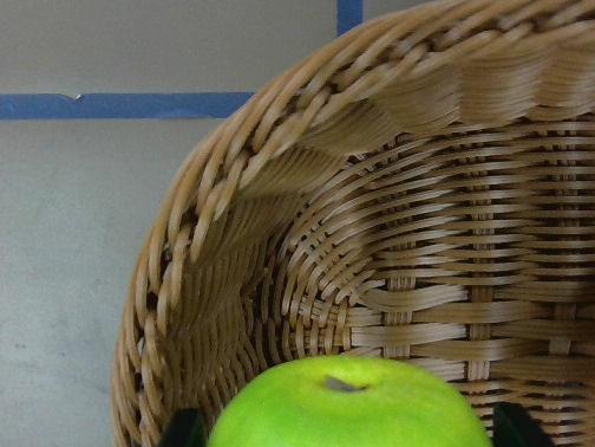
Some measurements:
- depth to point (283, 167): 16.5 centimeters
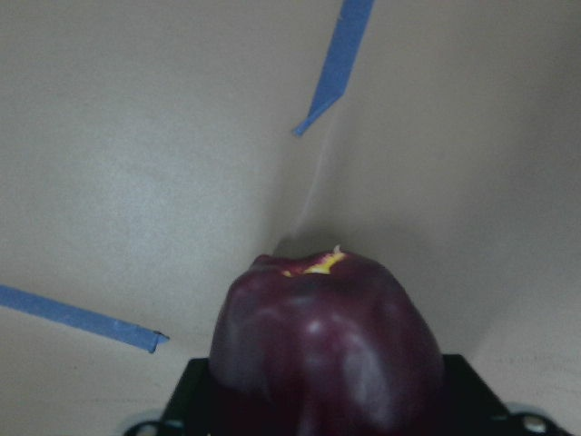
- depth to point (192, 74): 15.0 centimeters
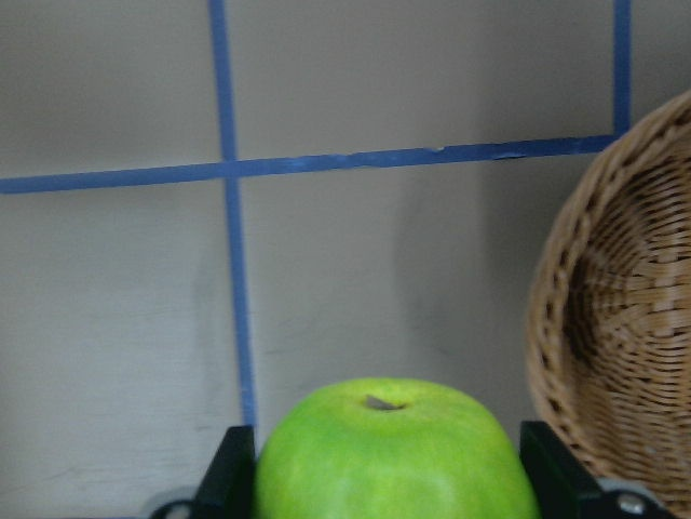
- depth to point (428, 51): 29.3 centimeters
